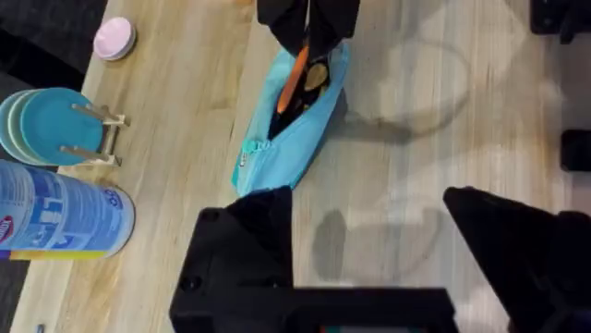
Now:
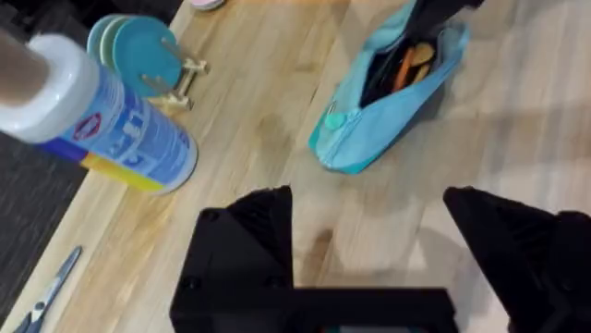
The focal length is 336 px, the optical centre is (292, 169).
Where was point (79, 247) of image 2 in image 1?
[41, 325]
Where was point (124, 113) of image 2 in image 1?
[37, 204]
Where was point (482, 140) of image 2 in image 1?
[387, 148]
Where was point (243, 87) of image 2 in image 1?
[165, 134]
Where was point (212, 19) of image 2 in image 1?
[124, 68]
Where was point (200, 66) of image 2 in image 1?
[120, 121]
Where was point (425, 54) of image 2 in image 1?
[321, 75]
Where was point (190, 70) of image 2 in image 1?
[111, 127]
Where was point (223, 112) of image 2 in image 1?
[150, 163]
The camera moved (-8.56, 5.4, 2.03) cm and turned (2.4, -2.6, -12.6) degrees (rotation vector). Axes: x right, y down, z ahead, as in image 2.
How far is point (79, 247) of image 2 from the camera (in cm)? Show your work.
In image 1: (41, 325)
Lens distortion: small
With the camera's turn undone = (41, 325) rotated by (-2.4, 2.6, 12.6) degrees = (31, 280)
Parallax in x = 31 - 79 = -48 px
Pixels from centre = 31 - 292 = -261 px
Depth = (focal length * move right - pixels from centre * move ahead) / parallax = (336 * (-8.56) - (-261) * 2.03) / (-48) = (-2876.16 - (-529.83)) / (-48) = -2346.33 / (-48) = 48.9 cm
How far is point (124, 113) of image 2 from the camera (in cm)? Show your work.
In image 1: (37, 204)
Lens distortion: small
With the camera's turn undone = (37, 204) rotated by (-2.4, 2.6, 12.6) degrees = (57, 164)
Parallax in x = 57 - 124 = -67 px
Pixels from centre = 57 - 292 = -235 px
Depth = (focal length * move right - pixels from centre * move ahead) / parallax = (336 * (-8.56) - (-235) * 2.03) / (-67) = (-2876.16 - (-477.05)) / (-67) = -2399.11 / (-67) = 35.8 cm
